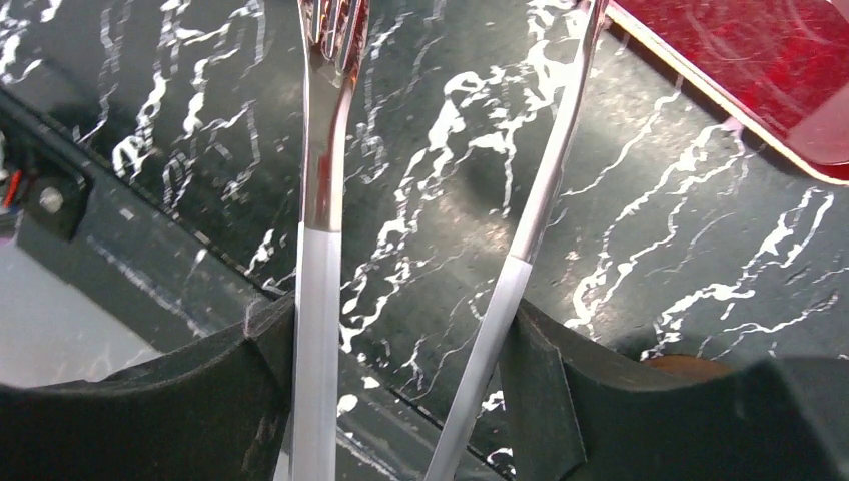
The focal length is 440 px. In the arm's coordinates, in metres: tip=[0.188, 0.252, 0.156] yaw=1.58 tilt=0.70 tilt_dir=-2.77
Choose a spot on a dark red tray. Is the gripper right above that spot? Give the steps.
Dark red tray: pixel (759, 50)
Spot straight below the gripper: (473, 223)
Error right in the picture ≈ 0.146 m
Error up in the picture ≈ 0.097 m
Picture right, in the arm's axes = (cos(yaw), sin(yaw)) = (cos(1.58), sin(1.58)) = (-0.009, 1.000)
Picture up, in the arm's axes = (-sin(yaw), cos(yaw)) = (-1.000, -0.009)
Move = error right × picture right + error up × picture up = 0.146 × (-0.009, 1.000) + 0.097 × (-1.000, -0.009) = (-0.098, 0.145) m
Target = tip + move = (0.188, 0.252) + (-0.098, 0.145) = (0.090, 0.397) m
Length of the move = √((-0.098)² + 0.145²) = 0.175 m
Lined up (within 0.02 m)? 0.175 ≥ 0.02, so no
